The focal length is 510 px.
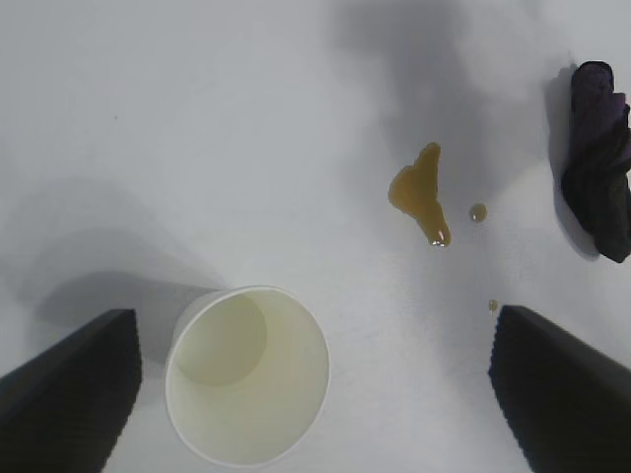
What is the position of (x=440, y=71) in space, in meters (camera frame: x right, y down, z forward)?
(0.081, -0.104, 0.348)

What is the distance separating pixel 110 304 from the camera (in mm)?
281

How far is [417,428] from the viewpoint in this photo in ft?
1.14

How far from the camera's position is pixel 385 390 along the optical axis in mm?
340

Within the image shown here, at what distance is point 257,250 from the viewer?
31.2cm

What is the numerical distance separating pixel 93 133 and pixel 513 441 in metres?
0.35

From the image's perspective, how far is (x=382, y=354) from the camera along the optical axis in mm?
340

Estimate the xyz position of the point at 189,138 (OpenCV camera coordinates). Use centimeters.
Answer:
(-7.7, -5.0, 29.8)

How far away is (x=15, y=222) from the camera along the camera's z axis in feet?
0.86

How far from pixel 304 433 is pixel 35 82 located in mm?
223

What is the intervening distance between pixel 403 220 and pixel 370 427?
0.14 m

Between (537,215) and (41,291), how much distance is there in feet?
1.05

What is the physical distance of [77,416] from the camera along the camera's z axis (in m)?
0.10

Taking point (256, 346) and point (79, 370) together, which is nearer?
point (79, 370)

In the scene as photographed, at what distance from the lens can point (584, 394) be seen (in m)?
0.09

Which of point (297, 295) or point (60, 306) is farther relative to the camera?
point (297, 295)

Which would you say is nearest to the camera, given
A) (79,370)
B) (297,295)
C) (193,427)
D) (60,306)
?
(79,370)

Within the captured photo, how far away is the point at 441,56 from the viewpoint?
348 millimetres

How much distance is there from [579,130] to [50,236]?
33.8 cm

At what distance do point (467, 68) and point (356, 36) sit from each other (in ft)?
0.27

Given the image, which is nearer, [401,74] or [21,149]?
[21,149]

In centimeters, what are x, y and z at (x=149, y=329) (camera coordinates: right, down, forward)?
(-9.7, 6.0, 28.8)

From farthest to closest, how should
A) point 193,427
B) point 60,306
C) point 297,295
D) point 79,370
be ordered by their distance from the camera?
1. point 297,295
2. point 60,306
3. point 193,427
4. point 79,370
